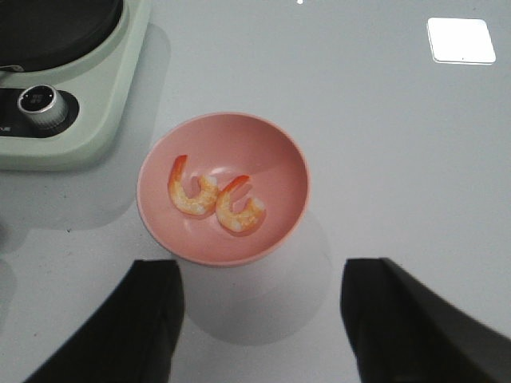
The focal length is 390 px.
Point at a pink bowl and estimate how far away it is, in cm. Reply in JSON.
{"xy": [226, 145], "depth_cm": 35.1}
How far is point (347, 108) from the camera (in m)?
0.413
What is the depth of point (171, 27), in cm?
47.7
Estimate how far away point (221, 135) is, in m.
0.346
